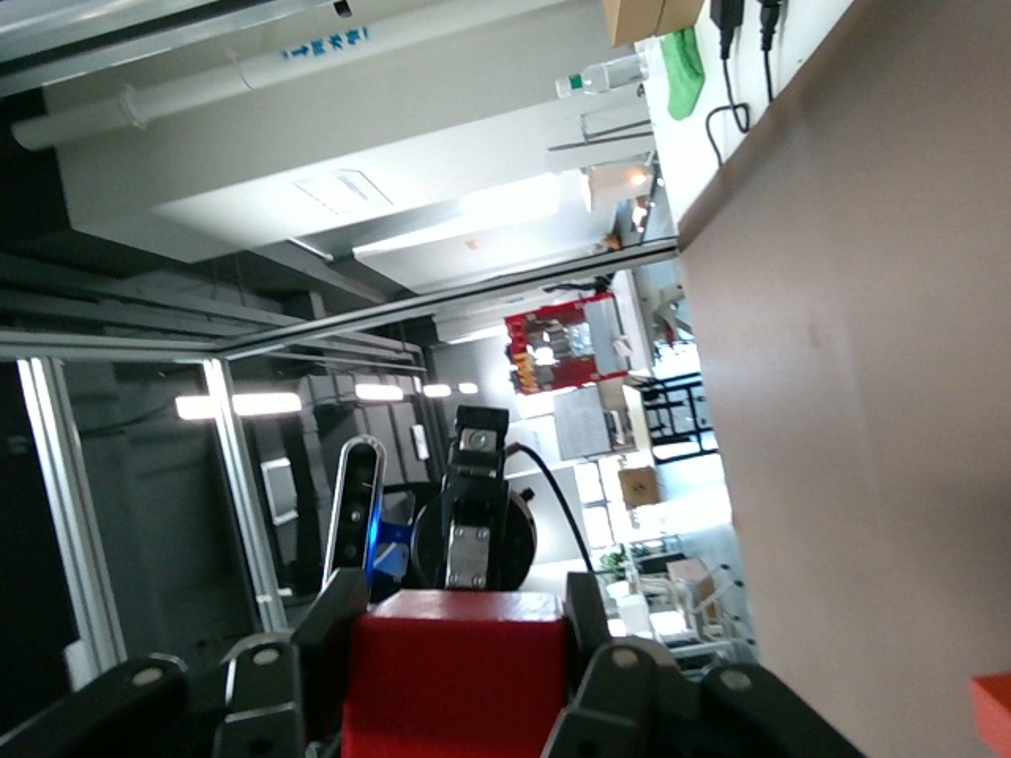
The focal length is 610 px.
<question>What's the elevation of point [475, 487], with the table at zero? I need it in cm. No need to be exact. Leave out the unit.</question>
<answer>36</answer>
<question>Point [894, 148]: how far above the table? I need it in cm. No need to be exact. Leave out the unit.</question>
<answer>0</answer>
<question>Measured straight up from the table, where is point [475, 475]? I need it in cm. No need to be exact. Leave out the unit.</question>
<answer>36</answer>
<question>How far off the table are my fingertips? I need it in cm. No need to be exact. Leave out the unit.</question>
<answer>34</answer>
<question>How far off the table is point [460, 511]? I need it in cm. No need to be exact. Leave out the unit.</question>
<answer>37</answer>
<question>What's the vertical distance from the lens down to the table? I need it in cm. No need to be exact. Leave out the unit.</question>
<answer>30</answer>
